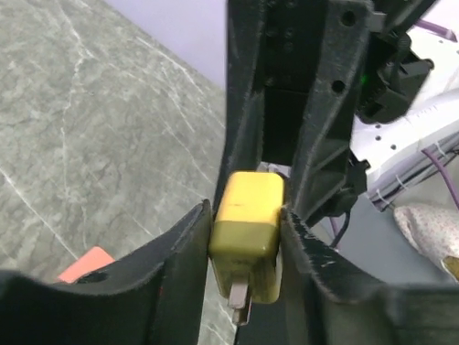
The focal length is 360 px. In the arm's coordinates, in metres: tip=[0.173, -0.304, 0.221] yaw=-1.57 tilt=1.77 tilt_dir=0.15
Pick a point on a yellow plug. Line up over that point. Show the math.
Yellow plug: pixel (246, 228)
Spot straight below the gripper: (246, 213)
Gap right in the picture: about -0.001 m
Gap up in the picture: about -0.012 m
Picture right, in the arm's axes = (cos(yaw), sin(yaw)) = (cos(-1.57), sin(-1.57)) = (0.001, -1.000)
Picture up, in the arm's axes = (-sin(yaw), cos(yaw)) = (1.000, 0.001)
Move = gap right * picture right + gap up * picture up = -0.001 * (0.001, -1.000) + (-0.012) * (1.000, 0.001) = (-0.012, 0.001) m
Target = tip + move = (0.173, -0.304) + (-0.012, 0.001) = (0.161, -0.303) m
Distance to move = sqrt((-0.012)^2 + 0.001^2) = 0.012 m
Lined up already (within 0.02 m)? 0.012 < 0.02, so yes
